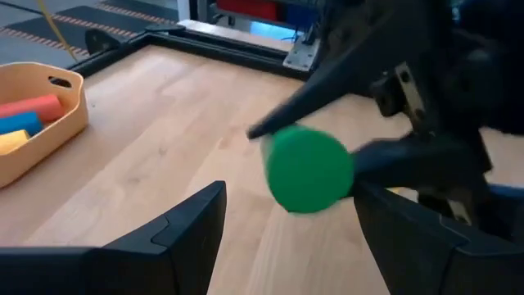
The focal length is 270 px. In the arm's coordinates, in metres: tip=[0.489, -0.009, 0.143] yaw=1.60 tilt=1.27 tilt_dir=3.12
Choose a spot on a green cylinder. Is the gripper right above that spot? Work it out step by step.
Green cylinder: pixel (308, 160)
Spot straight below the gripper: (288, 196)
Error right in the image ~ 0.001 m
Error up in the image ~ -0.005 m (measured parallel to the ground, though from here the point appears above the landing spot)
Image right, in the arm's axes = (cos(yaw), sin(yaw)) = (cos(1.60), sin(1.60)) = (-0.029, 1.000)
Image up, in the arm's axes = (-sin(yaw), cos(yaw)) = (-1.000, -0.029)
Move = error right * image right + error up * image up = 0.001 * (-0.029, 1.000) + (-0.005) * (-1.000, -0.029) = (0.005, 0.001) m
New position = tip + move = (0.489, -0.009) + (0.005, 0.001) = (0.494, -0.008) m
Distance to move = sqrt(0.005**2 + 0.001**2) = 0.005 m
Lined up (within 0.02 m)? 0.005 < 0.02, so yes
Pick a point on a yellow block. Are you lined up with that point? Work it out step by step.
Yellow block: pixel (13, 139)
Spot straight below the gripper: (288, 196)
Error right in the image ~ -0.247 m
Error up in the image ~ 0.138 m
Image right, in the arm's axes = (cos(yaw), sin(yaw)) = (cos(1.60), sin(1.60)) = (-0.029, 1.000)
Image up, in the arm's axes = (-sin(yaw), cos(yaw)) = (-1.000, -0.029)
Move = error right * image right + error up * image up = -0.247 * (-0.029, 1.000) + 0.138 * (-1.000, -0.029) = (-0.131, -0.251) m
New position = tip + move = (0.489, -0.009) + (-0.131, -0.251) = (0.358, -0.260) m
Distance to move = sqrt((-0.131)**2 + (-0.251)**2) = 0.283 m
Lined up (within 0.02 m)? 0.283 >= 0.02, so no
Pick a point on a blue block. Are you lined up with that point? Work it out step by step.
Blue block: pixel (24, 121)
Spot straight below the gripper: (288, 196)
Error right in the image ~ -0.255 m
Error up in the image ~ 0.168 m
Image right, in the arm's axes = (cos(yaw), sin(yaw)) = (cos(1.60), sin(1.60)) = (-0.029, 1.000)
Image up, in the arm's axes = (-sin(yaw), cos(yaw)) = (-1.000, -0.029)
Move = error right * image right + error up * image up = -0.255 * (-0.029, 1.000) + 0.168 * (-1.000, -0.029) = (-0.161, -0.260) m
New position = tip + move = (0.489, -0.009) + (-0.161, -0.260) = (0.328, -0.269) m
Distance to move = sqrt((-0.161)**2 + (-0.260)**2) = 0.306 m
Lined up (within 0.02 m)? 0.306 >= 0.02, so no
